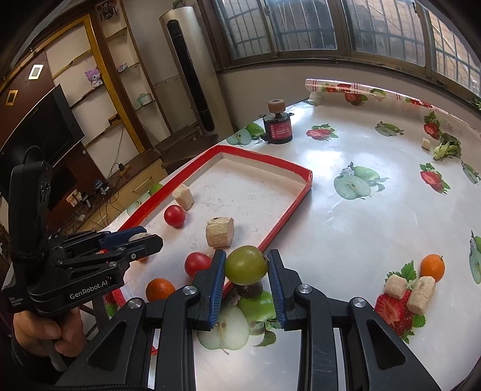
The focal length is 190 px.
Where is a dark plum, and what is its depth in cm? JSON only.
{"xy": [249, 290], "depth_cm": 15.9}
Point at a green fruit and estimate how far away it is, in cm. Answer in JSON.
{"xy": [246, 265], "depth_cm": 10.5}
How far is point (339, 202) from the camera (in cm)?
23.2
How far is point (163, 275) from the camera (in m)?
0.213
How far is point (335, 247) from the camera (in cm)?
19.0
